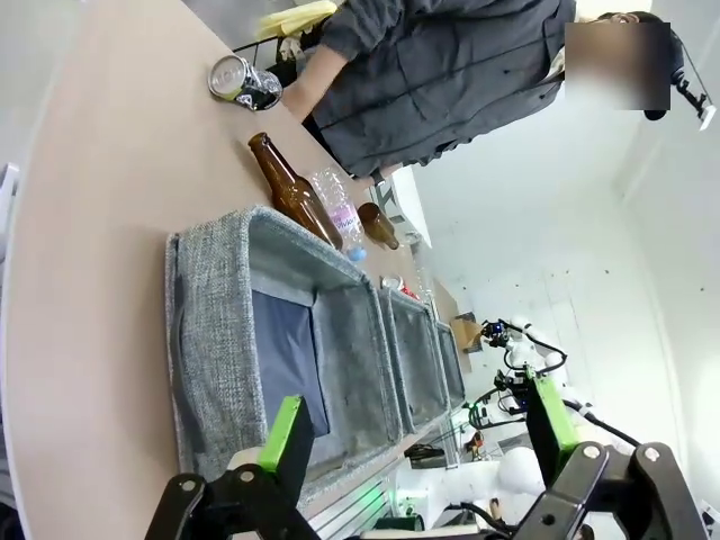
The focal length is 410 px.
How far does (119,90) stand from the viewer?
0.891 feet

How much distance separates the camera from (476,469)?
98.0cm

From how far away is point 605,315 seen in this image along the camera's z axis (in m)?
3.347

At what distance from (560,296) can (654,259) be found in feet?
3.259

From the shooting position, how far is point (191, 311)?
0.879 feet

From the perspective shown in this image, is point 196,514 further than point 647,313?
No

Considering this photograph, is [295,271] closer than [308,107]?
Yes

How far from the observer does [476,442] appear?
2374mm

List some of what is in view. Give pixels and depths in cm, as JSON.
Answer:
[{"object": "dark can", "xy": [242, 82], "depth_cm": 40.4}]

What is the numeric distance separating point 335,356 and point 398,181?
49.72 inches

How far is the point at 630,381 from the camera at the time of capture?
9.877 ft

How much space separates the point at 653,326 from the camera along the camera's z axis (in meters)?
3.023

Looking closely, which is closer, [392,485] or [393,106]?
[393,106]

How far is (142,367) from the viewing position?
0.257 m

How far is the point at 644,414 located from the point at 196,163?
374.2 cm

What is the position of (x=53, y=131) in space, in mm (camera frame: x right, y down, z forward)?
(-218, -111, 205)

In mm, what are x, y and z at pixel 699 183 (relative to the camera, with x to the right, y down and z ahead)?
(2362, -766, 2143)

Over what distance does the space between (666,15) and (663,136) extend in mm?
1086
